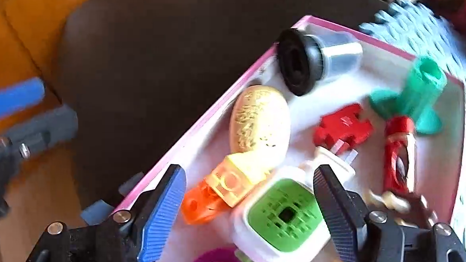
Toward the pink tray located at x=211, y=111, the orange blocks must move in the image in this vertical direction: up.
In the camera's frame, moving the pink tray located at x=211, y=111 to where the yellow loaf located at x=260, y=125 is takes 37mm to the right, 9mm down and 13mm back.
